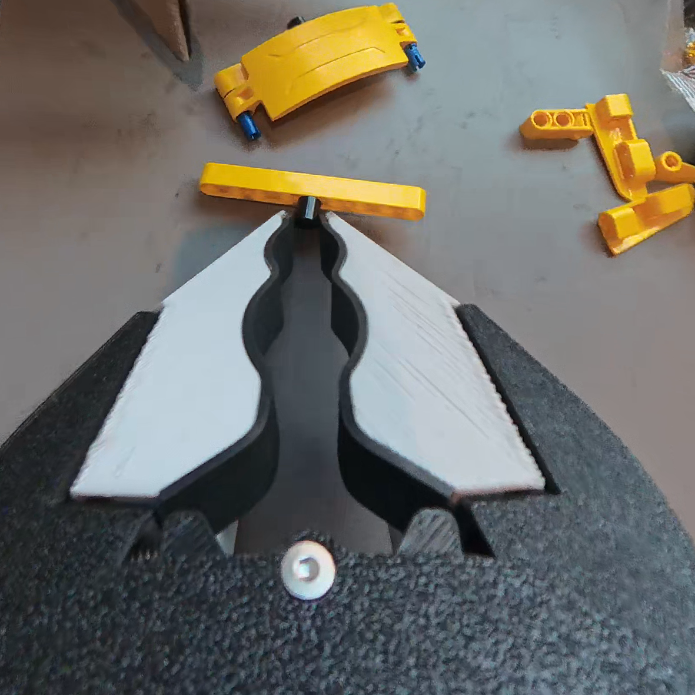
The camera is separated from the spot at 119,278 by 141 mm.
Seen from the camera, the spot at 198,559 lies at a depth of 56 mm.
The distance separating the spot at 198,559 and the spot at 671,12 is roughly 216 mm.
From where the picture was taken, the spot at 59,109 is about 140 mm away.
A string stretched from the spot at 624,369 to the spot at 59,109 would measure 205 mm.
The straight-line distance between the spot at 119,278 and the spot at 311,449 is 79 mm.
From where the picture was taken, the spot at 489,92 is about 163 mm away.
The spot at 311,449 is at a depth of 148 mm.
